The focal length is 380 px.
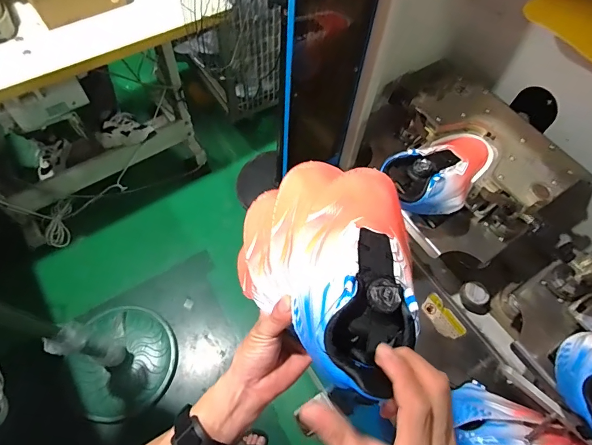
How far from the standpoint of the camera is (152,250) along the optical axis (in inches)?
69.61

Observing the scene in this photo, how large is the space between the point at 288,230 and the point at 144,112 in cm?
197.1

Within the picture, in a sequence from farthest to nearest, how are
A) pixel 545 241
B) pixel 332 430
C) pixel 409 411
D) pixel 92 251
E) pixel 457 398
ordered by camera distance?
pixel 92 251
pixel 545 241
pixel 457 398
pixel 332 430
pixel 409 411

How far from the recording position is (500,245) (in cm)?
67.1

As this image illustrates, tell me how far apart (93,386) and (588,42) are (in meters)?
1.66

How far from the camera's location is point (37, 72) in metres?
1.09

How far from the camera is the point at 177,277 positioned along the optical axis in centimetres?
164.2

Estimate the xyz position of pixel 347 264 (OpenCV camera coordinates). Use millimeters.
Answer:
(45, 37, 326)

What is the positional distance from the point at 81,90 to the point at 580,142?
4.549 ft

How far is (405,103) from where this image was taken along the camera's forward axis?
69.8 cm

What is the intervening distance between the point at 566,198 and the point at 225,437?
72.1cm

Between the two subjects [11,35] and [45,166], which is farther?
[45,166]

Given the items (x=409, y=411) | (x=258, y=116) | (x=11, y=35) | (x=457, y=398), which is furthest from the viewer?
(x=258, y=116)

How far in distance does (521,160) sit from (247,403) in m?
0.55

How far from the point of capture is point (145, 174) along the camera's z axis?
1872 mm

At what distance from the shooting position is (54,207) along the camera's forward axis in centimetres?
168.5

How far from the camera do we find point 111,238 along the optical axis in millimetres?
1772

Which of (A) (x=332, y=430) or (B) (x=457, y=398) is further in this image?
(B) (x=457, y=398)

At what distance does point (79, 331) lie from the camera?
1.05 m

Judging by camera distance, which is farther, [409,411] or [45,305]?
[45,305]

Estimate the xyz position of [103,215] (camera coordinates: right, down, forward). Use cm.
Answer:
(-90.8, -3.1, 177.3)

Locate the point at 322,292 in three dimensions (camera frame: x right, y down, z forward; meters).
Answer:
(0.023, 0.059, 0.317)

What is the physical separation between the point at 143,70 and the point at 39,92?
21.84 inches
